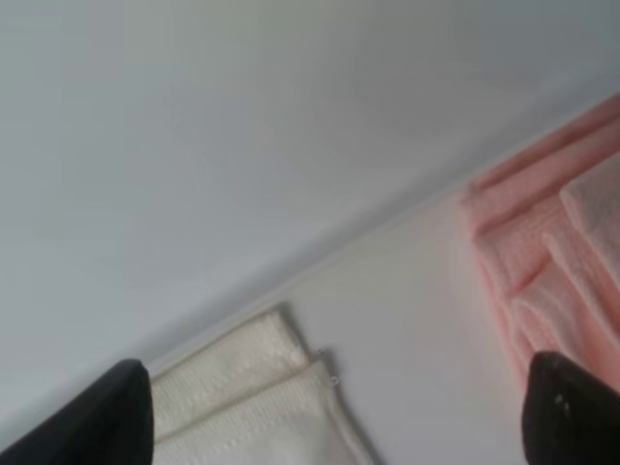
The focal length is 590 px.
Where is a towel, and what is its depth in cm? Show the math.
Location: (257, 356)
Endpoints: (206, 348), (233, 402)
Span in pixels = √((233 − 206)² + (402 − 348)²) = 60 px
Real span ≈ 2.2 cm
Distance from the camera = focal length × real span / span in pixels = 590 × 2.2 / 60 = 21.6 cm
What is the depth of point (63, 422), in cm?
8.2
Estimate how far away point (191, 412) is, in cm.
20.8
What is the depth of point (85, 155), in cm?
18.8
